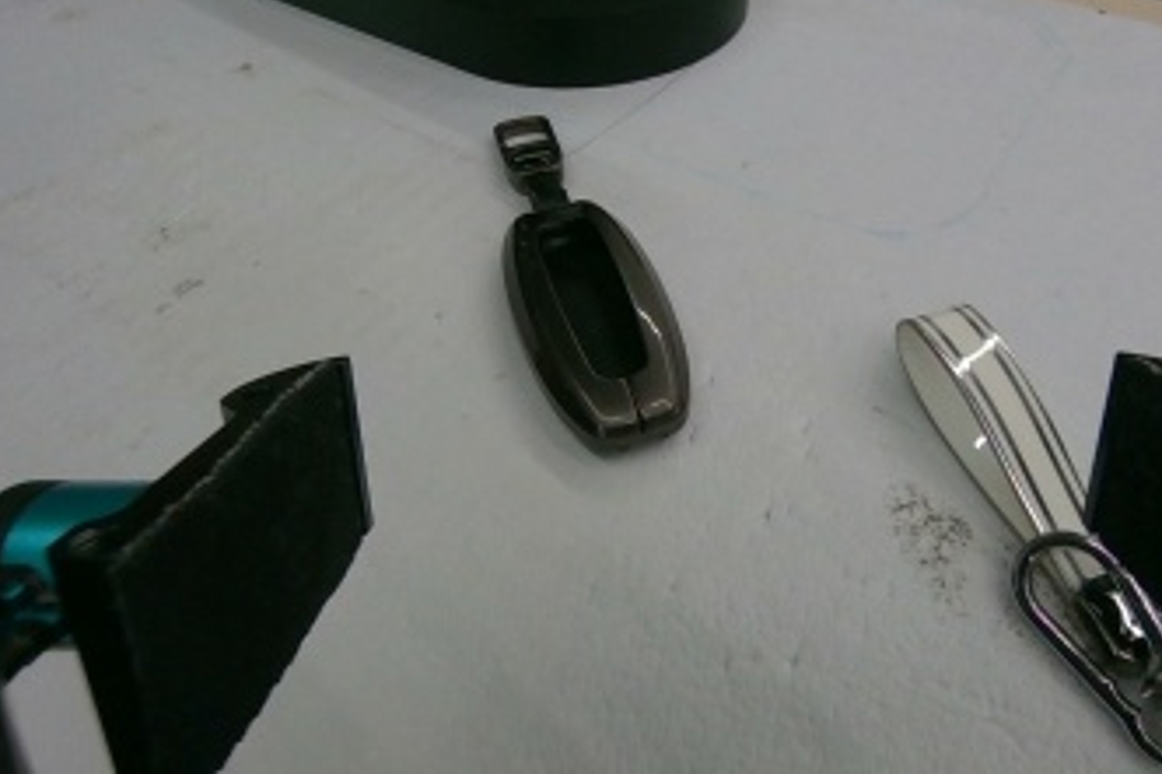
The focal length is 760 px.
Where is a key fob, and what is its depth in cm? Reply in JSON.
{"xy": [589, 302], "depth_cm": 20.4}
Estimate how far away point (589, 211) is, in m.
0.23
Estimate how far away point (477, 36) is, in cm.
30.5
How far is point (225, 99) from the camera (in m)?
0.31
